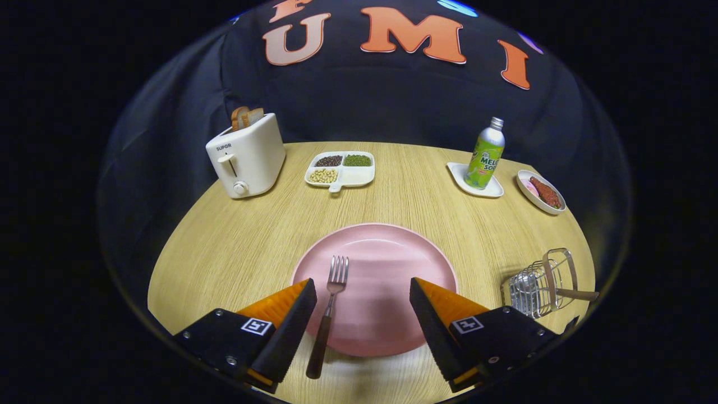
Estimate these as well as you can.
**Question:** How far apart are point (463, 127) and point (446, 270) in real space, point to point?
**Answer:** Around 59.9 cm

**Question:** Please compare the worktop at pixel (235, 241) and the fork at pixel (328, 314) and say which is nearer to the camera.
**Answer:** The fork

**Question:** Give me the range from the camera to the pink plate at pixel (392, 252).
**Answer:** Around 24.9 cm

**Question:** How much distance separates the camera from point (446, 270)?
**Answer:** Around 20.5 cm

